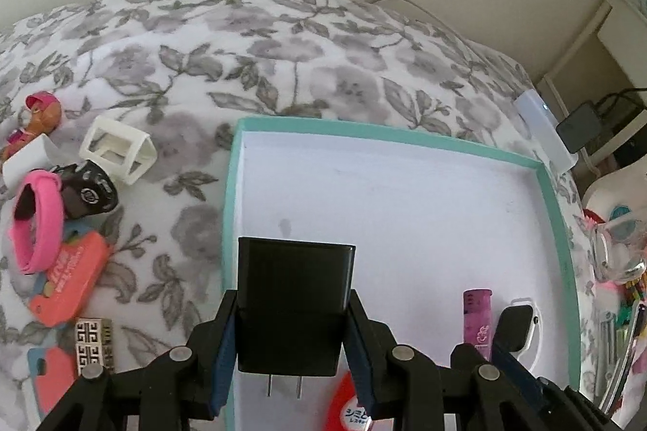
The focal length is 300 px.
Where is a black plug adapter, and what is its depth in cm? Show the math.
Location: (293, 286)
Endpoints: (237, 304), (344, 312)
Size in the image = √((344 − 237)² + (312 − 304)²) = 107 px
True size ≈ 3.8 cm
Depth = focal length × true size / size in the image = 300 × 3.8 / 107 = 10.7 cm
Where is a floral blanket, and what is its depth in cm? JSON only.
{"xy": [177, 63], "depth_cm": 23.2}
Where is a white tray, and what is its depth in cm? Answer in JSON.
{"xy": [438, 215], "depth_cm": 20.2}
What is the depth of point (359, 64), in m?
0.26
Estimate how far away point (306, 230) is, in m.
0.19
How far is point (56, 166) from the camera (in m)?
0.16
